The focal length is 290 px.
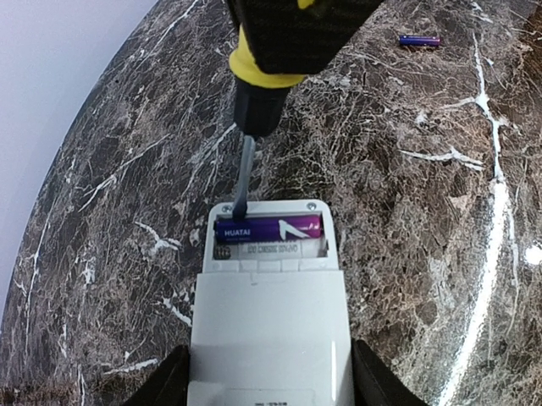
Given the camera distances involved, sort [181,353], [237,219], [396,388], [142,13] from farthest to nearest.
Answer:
[142,13] → [237,219] → [181,353] → [396,388]

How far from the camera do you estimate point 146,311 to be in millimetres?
250

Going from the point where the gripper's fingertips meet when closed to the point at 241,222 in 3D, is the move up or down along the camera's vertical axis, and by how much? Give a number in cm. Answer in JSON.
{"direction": "up", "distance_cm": 4.7}

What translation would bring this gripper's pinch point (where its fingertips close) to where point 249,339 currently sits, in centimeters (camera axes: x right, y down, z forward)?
(-0.7, -1.1, -0.6)

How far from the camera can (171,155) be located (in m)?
0.302

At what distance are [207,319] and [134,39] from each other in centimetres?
56.1

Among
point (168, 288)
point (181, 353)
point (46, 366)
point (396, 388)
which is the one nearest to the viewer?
point (396, 388)

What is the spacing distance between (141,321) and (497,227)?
12.52 inches

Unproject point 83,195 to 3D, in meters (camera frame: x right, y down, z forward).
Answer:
(-0.247, -0.011, 0.346)

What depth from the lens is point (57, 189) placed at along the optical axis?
0.382 meters

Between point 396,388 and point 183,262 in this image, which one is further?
point 183,262

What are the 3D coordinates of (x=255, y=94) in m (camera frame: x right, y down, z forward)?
(-0.002, -0.027, 0.067)

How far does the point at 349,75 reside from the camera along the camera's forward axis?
254mm

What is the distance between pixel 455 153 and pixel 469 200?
0.134ft

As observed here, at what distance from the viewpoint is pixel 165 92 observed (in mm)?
348

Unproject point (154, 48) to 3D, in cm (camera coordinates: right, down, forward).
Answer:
(-18.0, -25.6, 40.9)

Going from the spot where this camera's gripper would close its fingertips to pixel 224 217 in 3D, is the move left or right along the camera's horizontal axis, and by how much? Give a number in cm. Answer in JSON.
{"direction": "left", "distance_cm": 1.9}

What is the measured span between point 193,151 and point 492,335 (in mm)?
311

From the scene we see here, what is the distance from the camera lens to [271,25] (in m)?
0.046

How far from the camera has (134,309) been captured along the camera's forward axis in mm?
256

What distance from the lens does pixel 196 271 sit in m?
0.244

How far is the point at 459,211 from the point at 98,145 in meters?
0.438

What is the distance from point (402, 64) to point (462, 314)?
22.6cm

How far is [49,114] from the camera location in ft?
1.364

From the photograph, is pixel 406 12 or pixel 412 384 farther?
pixel 406 12

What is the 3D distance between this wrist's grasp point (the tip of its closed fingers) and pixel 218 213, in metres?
0.062
